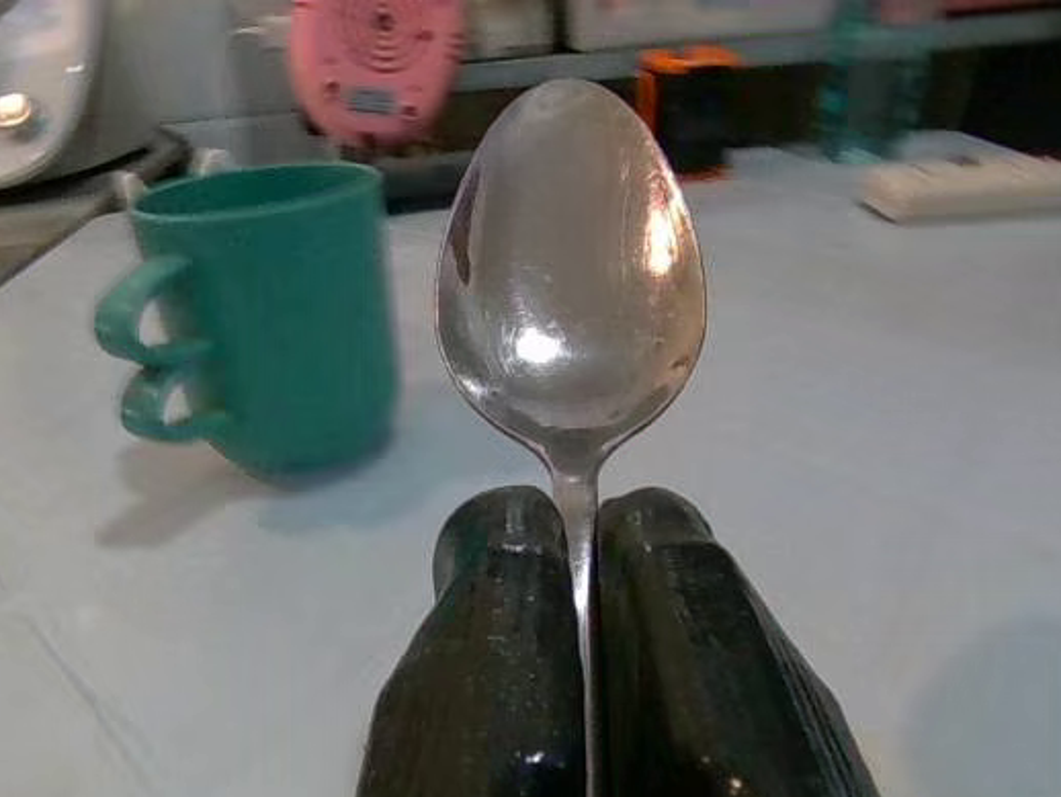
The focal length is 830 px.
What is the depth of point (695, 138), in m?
0.594
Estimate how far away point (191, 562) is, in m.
0.246
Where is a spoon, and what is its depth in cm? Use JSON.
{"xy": [572, 285], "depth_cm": 11.9}
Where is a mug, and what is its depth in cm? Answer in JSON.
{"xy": [263, 267], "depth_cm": 23.8}
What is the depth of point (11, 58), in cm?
70.2
